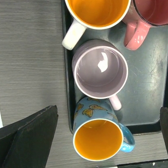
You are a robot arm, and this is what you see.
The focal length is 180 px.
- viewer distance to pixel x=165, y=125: 0.12m
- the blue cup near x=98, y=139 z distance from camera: 0.34m
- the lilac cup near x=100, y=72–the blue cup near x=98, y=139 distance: 0.14m
